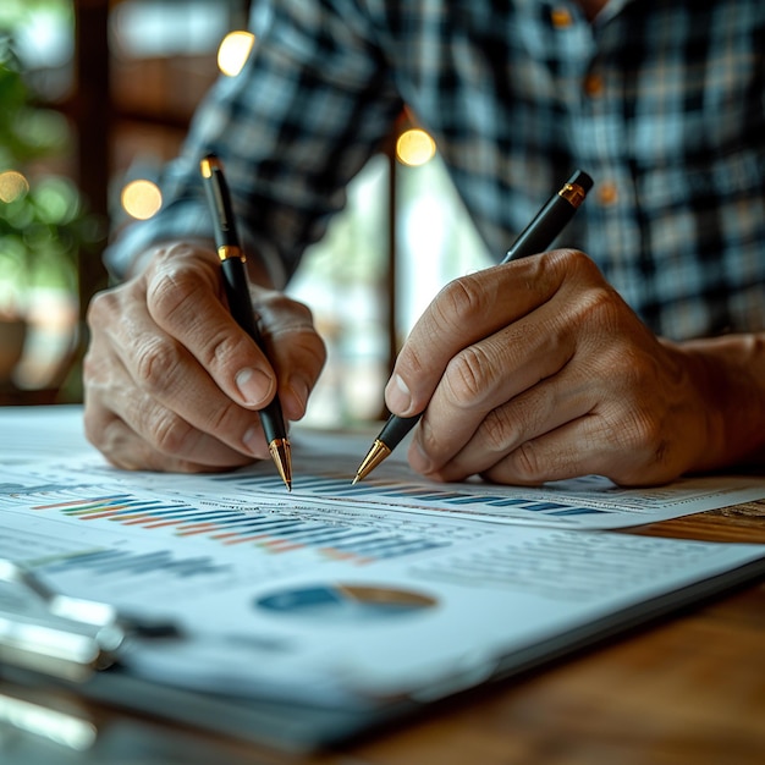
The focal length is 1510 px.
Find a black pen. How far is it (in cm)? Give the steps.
Position in the image: (241, 301)
Endpoints: (207, 157), (290, 489)
Size in pixels = √((290 - 207)² + (489 - 157)²) = 342 px
Actual size ≈ 13.3 cm
Depth = focal length × actual size / size in pixels = 1510 × 13.3 / 342 = 58.7 cm
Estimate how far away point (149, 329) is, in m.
0.582
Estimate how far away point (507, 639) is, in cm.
35.3
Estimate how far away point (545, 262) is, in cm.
54.0
